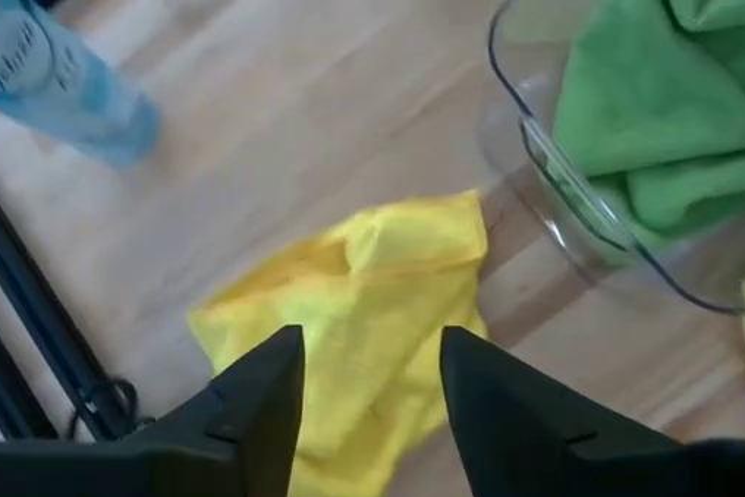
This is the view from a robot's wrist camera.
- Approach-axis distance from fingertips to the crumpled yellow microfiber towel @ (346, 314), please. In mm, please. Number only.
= 141
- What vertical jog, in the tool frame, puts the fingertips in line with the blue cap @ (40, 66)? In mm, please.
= 70 up
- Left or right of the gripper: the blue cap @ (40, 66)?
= left
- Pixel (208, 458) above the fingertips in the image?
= No.
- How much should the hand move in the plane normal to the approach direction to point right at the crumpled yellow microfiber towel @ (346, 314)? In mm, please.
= 4 to the left / 58 down
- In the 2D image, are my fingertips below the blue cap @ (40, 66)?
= Yes.
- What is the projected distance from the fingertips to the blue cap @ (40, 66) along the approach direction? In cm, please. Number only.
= 16.5
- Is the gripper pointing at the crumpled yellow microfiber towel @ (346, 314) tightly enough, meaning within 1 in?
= No.
